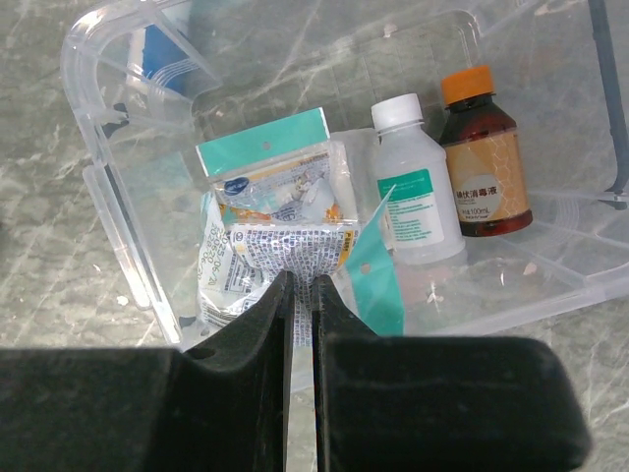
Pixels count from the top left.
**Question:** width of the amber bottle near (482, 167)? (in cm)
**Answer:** 4.1

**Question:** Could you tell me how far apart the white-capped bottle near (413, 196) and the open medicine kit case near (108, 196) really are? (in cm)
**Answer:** 15.6

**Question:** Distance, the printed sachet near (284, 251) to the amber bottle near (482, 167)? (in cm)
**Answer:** 14.2

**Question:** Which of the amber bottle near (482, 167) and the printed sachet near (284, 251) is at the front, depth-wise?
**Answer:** printed sachet

